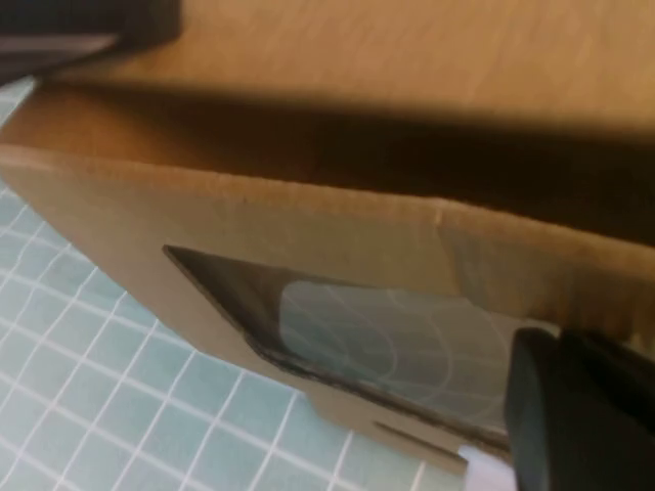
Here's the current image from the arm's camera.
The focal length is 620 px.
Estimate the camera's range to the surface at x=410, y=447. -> about 36.5 cm
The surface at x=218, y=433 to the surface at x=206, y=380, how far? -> about 4.5 cm
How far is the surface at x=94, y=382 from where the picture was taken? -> about 50.3 cm
